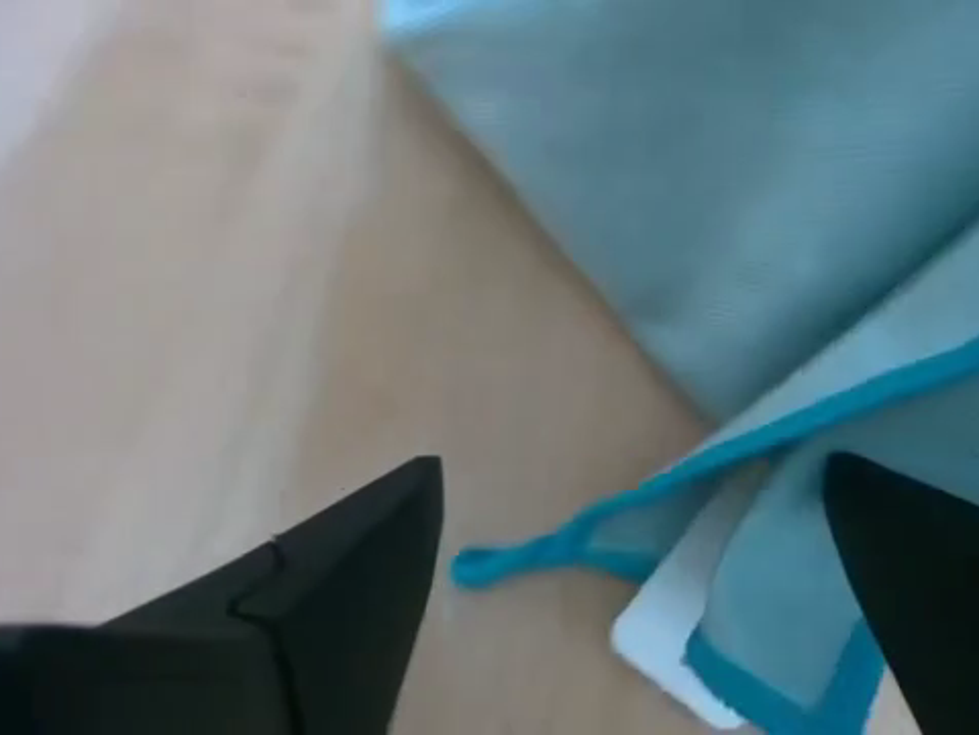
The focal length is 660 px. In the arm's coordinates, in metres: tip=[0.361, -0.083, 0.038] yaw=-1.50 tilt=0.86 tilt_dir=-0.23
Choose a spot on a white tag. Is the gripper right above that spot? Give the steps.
White tag: pixel (659, 619)
Spot straight below the gripper: (560, 542)
Gap right in the image ≈ 0.022 m
Gap up in the image ≈ -0.016 m
Image right, in the arm's axes = (cos(yaw), sin(yaw)) = (cos(-1.50), sin(-1.50)) = (0.071, -0.997)
Image up, in the arm's axes = (-sin(yaw), cos(yaw)) = (0.997, 0.071)
Move = gap right * image right + gap up * image up = 0.022 * (0.071, -0.997) + (-0.016) * (0.997, 0.071) = (-0.014, -0.023) m
Target = tip + move = (0.361, -0.083) + (-0.014, -0.023) = (0.347, -0.106) m
Length of the move = sqrt((-0.014)^2 + (-0.023)^2) = 0.027 m
Lined up (within 0.02 m)? 0.027 >= 0.02, so no
